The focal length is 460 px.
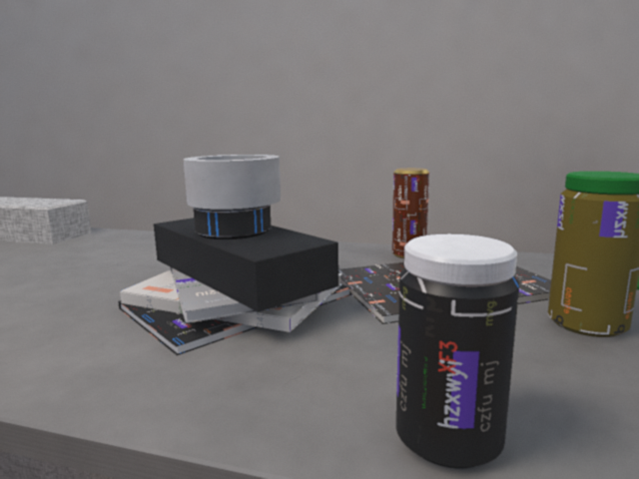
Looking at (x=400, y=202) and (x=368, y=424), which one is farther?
(x=400, y=202)

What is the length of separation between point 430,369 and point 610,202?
263 mm

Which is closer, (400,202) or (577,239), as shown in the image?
(577,239)

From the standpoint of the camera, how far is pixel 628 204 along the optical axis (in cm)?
40.3

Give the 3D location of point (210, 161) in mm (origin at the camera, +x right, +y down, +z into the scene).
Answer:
(-108, -78, 458)

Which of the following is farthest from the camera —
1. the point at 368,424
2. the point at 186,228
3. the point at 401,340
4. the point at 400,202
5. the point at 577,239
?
the point at 400,202

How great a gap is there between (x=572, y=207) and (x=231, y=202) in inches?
12.83

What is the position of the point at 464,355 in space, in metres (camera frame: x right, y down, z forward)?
(0.079, 0.063, 0.252)

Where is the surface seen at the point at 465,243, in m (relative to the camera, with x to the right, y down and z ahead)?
(0.087, 0.003, 0.275)

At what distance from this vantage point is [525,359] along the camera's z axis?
40.1 cm

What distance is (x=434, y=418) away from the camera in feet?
0.87

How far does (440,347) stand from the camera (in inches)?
10.03

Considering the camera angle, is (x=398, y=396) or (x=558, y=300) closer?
(x=398, y=396)

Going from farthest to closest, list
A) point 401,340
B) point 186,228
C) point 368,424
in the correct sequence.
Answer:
point 186,228 > point 368,424 > point 401,340

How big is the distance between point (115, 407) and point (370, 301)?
0.27 meters

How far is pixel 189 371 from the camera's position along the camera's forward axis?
1.280ft

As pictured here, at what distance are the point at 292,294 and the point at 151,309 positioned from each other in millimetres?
167

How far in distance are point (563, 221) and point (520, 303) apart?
12.2cm

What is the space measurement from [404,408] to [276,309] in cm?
20.1

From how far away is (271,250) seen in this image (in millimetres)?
442

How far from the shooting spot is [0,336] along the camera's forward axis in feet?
1.52

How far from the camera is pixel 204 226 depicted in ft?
1.60

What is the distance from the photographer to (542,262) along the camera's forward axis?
67.5 cm
